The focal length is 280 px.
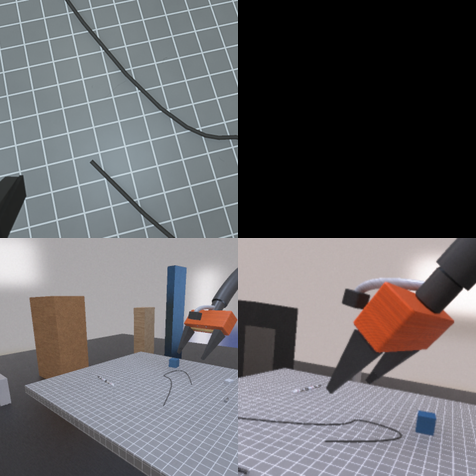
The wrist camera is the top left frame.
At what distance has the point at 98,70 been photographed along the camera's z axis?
22.3cm

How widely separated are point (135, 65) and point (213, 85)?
6.4 centimetres

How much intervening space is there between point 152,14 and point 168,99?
7.4 centimetres

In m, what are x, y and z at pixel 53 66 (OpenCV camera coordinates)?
(-0.051, -0.042, 0.224)

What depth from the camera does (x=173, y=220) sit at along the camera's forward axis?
0.20 metres

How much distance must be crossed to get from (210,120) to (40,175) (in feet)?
0.44

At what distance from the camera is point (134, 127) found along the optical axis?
0.701 ft

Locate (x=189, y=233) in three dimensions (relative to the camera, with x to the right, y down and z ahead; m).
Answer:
(0.049, 0.081, 0.198)

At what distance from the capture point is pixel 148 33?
23.0 centimetres

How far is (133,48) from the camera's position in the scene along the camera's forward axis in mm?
227

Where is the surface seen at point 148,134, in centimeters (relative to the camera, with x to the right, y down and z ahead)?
(2.2, 1.2, 21.3)

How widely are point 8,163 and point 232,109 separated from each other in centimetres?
17.3

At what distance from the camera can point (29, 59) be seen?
0.23 metres

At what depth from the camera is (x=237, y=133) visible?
21.3cm

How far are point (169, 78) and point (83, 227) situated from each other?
0.13 m

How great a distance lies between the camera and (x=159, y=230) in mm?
198

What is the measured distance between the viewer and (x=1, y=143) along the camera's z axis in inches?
8.30

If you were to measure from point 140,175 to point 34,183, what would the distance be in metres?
0.08
